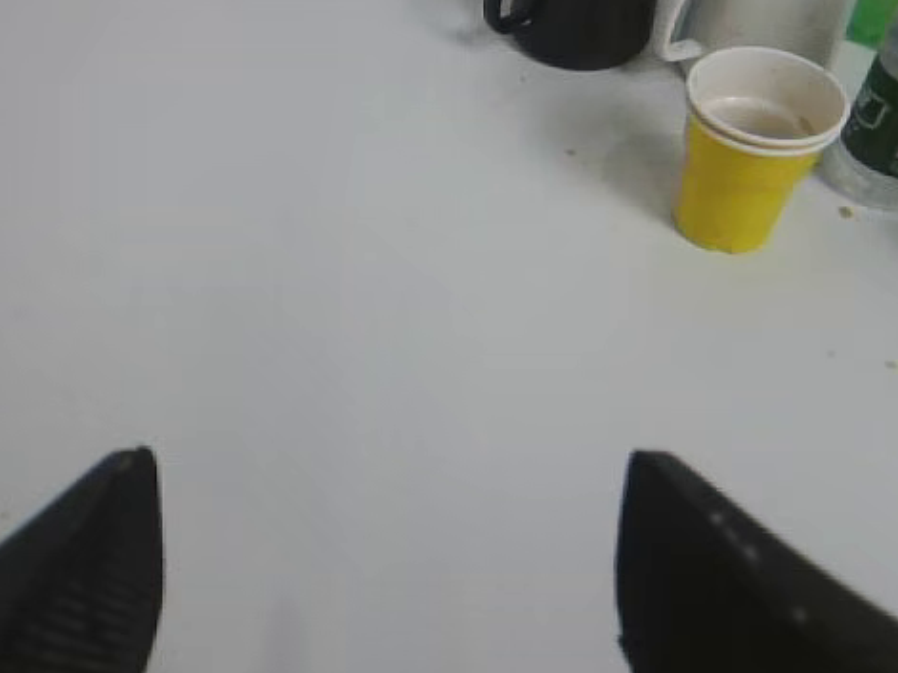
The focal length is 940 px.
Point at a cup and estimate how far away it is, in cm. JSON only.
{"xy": [767, 108], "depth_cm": 47.8}
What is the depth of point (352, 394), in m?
0.424
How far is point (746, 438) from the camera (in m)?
0.408
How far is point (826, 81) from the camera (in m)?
0.450
